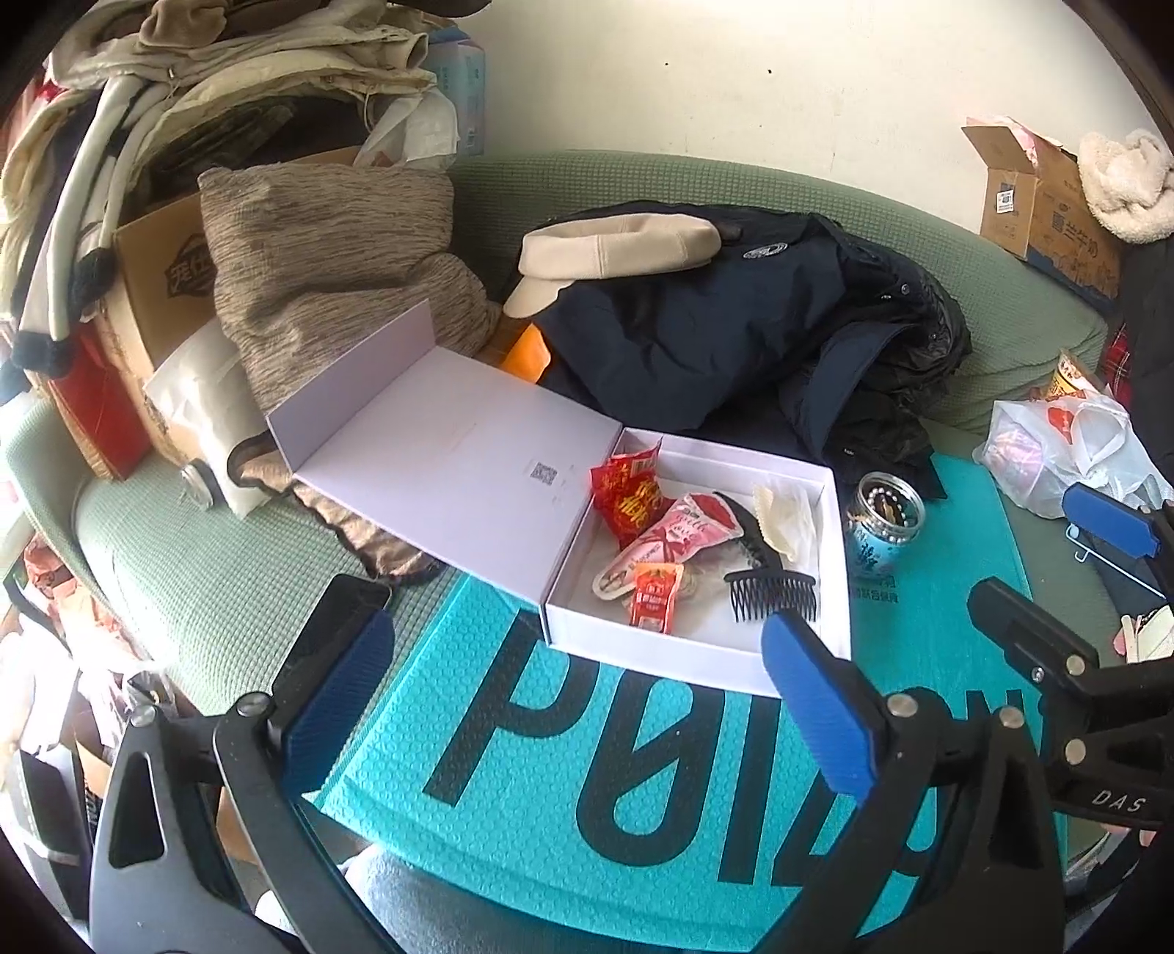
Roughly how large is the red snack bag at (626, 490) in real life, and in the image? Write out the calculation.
Actual span ~ 7.6 cm
Endpoints: (623, 454), (632, 541)
Span in pixels = sqrt((632 - 623)**2 + (541 - 454)**2) = 87 px
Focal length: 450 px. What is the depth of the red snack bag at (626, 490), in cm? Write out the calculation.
Depth = focal length * actual span / span in pixels = 450 * 7.6 / 87 = 39.3 cm
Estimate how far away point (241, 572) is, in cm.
38.0
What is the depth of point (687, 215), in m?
0.48
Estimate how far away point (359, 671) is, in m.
0.08
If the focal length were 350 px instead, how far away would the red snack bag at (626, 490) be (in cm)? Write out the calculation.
Depth = focal length * actual span / span in pixels = 350 * 7.6 / 87 = 30.6 cm
